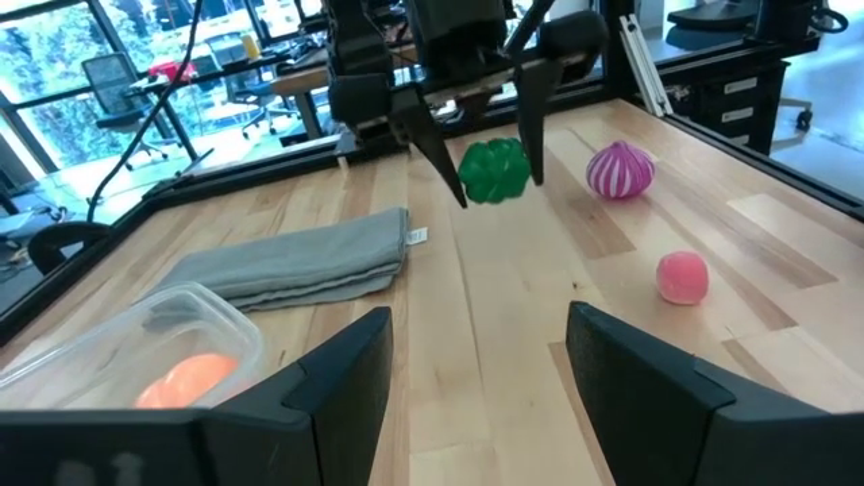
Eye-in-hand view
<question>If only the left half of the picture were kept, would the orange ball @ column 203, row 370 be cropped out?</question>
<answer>No</answer>
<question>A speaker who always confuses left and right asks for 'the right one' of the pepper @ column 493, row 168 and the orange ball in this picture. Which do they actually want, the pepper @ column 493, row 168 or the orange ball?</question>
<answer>The orange ball</answer>
